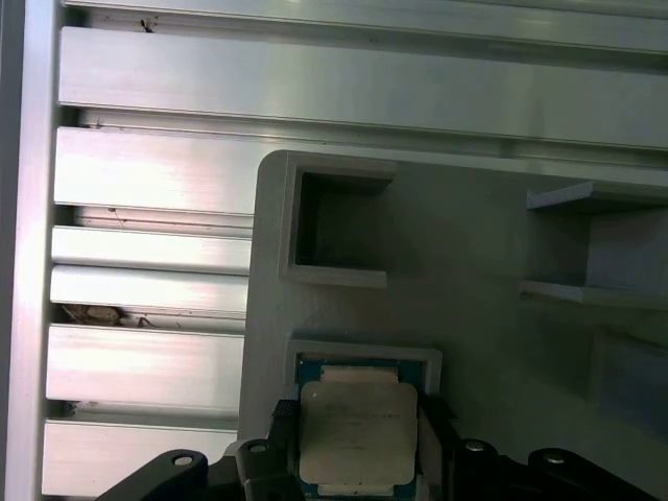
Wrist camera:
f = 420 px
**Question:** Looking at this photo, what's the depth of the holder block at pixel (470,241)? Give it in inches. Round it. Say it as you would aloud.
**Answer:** Six inches

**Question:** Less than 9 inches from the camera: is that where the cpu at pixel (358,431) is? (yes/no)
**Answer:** Yes

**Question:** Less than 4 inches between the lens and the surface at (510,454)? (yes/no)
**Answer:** No

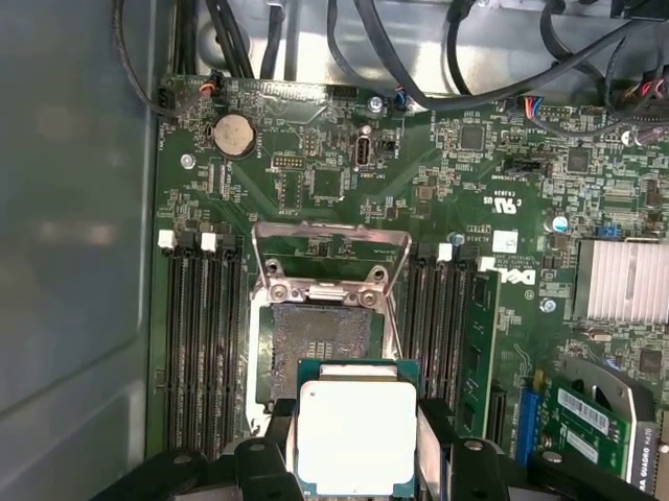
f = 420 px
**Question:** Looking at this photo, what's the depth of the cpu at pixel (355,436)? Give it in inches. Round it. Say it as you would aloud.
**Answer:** Six inches

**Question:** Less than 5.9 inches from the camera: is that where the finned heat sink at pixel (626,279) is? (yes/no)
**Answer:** No

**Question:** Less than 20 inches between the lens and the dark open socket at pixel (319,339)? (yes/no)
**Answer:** Yes

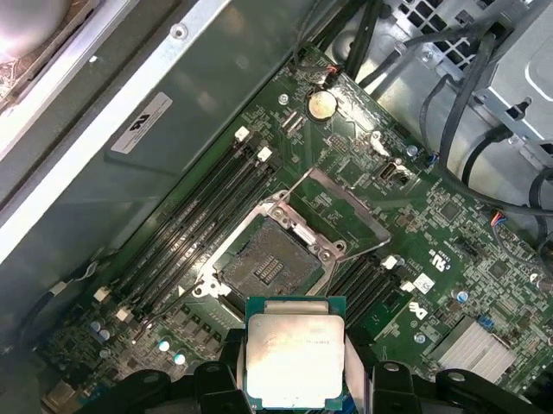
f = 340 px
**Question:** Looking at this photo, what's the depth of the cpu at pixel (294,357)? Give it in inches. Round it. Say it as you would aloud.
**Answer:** Six inches

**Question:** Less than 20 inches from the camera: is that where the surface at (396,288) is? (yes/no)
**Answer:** Yes

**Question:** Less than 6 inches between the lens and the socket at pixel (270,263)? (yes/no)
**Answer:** No

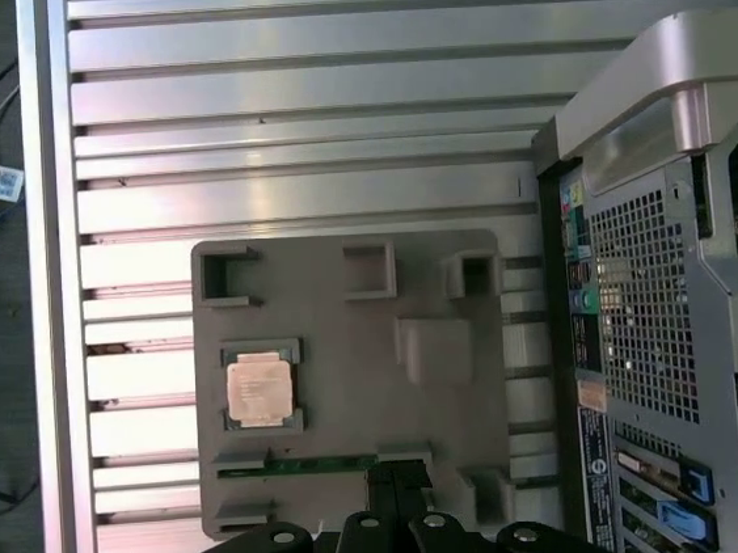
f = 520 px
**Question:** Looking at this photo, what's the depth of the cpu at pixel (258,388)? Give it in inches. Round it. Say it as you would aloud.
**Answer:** Fourteen inches

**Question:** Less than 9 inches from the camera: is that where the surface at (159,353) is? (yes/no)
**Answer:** No

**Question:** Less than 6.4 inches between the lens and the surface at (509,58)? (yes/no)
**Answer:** No

